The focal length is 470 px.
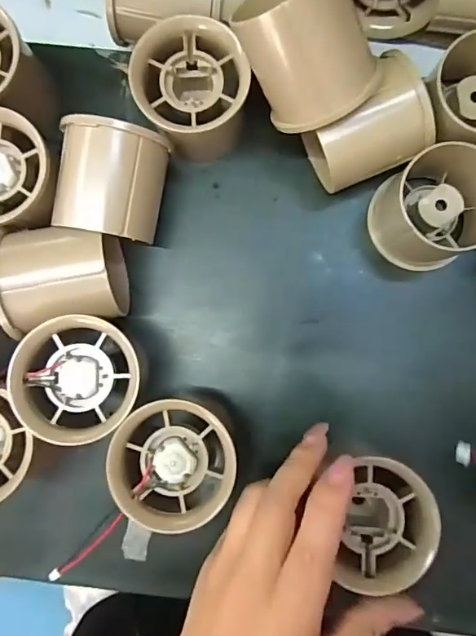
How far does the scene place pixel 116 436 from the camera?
21.3cm

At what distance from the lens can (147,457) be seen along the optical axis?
218 mm

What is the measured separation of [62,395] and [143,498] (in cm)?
5.9

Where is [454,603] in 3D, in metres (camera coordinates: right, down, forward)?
(0.116, 0.152, 0.260)

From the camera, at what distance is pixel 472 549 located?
26.6cm

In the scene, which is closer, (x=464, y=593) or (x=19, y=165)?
(x=19, y=165)

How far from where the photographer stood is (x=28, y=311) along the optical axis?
0.739 ft

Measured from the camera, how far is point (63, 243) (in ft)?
0.773

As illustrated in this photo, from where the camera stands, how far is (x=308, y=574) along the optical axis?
17.2cm

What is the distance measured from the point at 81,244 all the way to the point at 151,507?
0.130 meters

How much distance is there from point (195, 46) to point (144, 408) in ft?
0.565

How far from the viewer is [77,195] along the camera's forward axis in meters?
0.225

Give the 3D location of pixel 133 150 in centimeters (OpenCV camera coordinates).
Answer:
(-4.9, -7.8, 21.7)

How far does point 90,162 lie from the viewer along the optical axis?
0.224 meters

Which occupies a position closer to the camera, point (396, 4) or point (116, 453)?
point (116, 453)

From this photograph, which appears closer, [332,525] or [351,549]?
[332,525]

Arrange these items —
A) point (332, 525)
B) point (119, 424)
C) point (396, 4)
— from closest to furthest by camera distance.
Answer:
point (332, 525)
point (119, 424)
point (396, 4)

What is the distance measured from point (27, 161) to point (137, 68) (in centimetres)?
6.8

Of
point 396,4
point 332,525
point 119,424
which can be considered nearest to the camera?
point 332,525

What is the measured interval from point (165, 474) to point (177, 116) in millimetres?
170

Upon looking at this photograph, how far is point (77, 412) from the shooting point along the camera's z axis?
0.718 ft

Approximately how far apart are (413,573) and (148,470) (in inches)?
4.78

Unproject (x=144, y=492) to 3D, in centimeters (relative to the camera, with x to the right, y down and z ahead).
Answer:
(-4.2, 7.8, 21.8)
